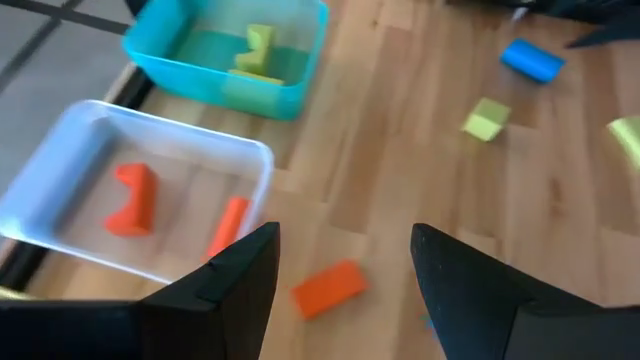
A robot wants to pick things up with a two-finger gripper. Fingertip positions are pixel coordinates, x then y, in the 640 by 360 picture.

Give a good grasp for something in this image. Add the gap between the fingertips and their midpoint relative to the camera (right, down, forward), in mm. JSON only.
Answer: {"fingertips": [[497, 49], [557, 83]], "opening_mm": 81, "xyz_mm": [251, -144, 395]}

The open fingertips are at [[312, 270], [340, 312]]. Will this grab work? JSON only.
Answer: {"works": true}

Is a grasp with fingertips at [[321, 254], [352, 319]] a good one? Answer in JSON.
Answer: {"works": true}

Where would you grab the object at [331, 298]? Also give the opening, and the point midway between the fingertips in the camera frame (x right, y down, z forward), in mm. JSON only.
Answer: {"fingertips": [[316, 264], [341, 317]], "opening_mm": 50, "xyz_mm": [5, 93, 283]}

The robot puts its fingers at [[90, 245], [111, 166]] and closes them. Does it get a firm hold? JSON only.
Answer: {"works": false, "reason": "misses"}

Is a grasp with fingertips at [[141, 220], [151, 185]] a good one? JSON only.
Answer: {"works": false, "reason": "too_narrow"}

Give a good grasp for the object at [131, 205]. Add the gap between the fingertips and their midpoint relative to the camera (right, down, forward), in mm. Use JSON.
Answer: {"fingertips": [[127, 244], [154, 167]], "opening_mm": 78, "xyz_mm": [-172, 20, 306]}

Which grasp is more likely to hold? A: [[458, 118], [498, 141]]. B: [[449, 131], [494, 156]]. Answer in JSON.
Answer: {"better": "A", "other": "misses"}

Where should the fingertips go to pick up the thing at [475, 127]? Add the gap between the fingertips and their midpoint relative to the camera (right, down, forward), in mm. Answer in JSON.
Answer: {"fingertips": [[460, 112], [504, 134]], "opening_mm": 53, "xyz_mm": [177, -66, 357]}

